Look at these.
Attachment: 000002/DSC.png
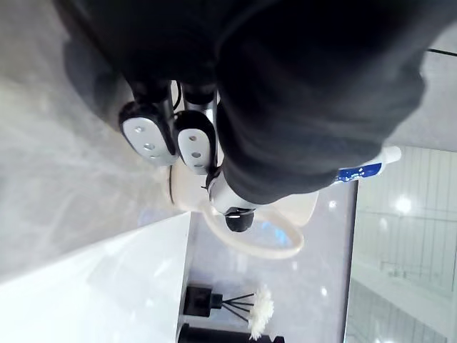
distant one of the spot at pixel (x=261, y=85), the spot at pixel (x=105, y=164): The spot at pixel (x=105, y=164).
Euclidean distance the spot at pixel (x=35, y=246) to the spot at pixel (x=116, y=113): 69 mm.
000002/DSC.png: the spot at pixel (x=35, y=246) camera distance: 88 mm.
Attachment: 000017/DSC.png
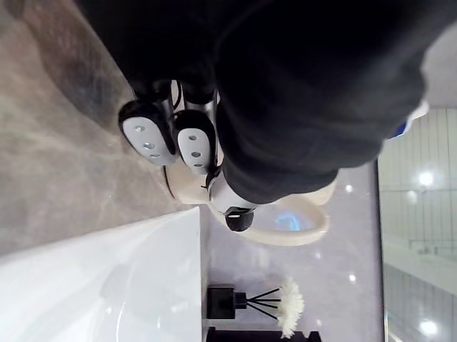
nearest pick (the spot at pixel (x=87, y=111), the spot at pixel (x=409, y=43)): The spot at pixel (x=409, y=43).
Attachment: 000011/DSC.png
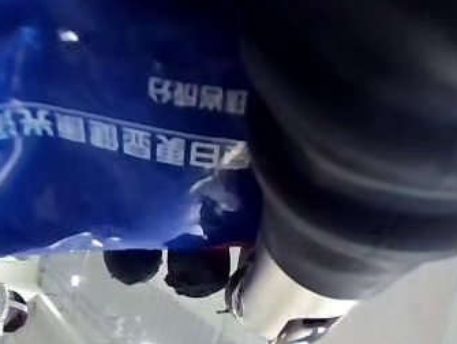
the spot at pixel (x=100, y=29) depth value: 76 mm.
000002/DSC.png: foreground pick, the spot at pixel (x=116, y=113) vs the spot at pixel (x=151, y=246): The spot at pixel (x=116, y=113).
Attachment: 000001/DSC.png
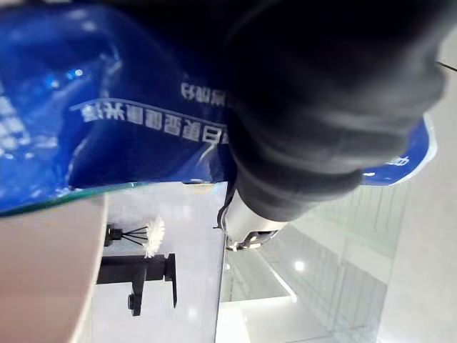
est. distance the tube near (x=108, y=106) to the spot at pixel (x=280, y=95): 54 mm.
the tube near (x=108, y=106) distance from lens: 68 mm.
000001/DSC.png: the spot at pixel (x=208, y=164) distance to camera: 89 mm.
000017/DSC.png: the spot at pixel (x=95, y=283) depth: 202 mm.
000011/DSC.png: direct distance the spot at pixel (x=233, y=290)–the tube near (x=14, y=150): 68 mm.
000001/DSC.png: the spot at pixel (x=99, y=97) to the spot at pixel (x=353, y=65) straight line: 71 mm.
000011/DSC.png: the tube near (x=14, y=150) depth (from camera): 80 mm.
